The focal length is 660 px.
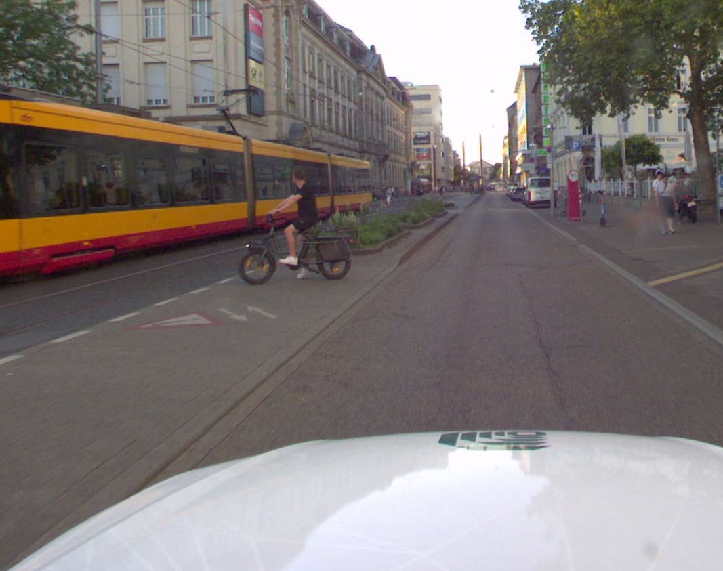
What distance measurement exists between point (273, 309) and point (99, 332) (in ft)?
6.49

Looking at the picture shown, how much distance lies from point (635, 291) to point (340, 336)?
14.8 feet

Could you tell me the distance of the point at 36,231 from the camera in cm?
1271

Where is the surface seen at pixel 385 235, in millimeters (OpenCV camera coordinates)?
(722, -1298, 17095)

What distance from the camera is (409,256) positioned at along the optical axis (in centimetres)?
1461

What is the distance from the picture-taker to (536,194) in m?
39.8

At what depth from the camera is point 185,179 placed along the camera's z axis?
75.7 feet

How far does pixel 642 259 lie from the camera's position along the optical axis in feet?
42.1

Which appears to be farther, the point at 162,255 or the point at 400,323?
the point at 162,255

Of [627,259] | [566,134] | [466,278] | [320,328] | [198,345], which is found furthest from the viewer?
[566,134]

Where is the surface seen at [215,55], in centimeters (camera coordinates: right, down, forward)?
(-1004, -1622, 4745)

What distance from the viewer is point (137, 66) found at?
48647 millimetres

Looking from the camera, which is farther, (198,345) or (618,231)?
(618,231)

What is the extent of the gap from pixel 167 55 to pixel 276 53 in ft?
27.0

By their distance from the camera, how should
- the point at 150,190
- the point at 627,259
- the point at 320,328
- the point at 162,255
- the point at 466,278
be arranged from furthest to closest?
the point at 162,255
the point at 150,190
the point at 627,259
the point at 466,278
the point at 320,328

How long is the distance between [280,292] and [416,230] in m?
11.9

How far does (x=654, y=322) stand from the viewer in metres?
6.96

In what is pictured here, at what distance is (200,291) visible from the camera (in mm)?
10795

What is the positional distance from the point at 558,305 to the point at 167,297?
230 inches

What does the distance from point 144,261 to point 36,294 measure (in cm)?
498

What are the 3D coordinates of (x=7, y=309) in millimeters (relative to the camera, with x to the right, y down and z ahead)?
(-4788, 237, 10437)

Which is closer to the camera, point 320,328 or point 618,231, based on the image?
point 320,328

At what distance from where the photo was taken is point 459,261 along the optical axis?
540 inches
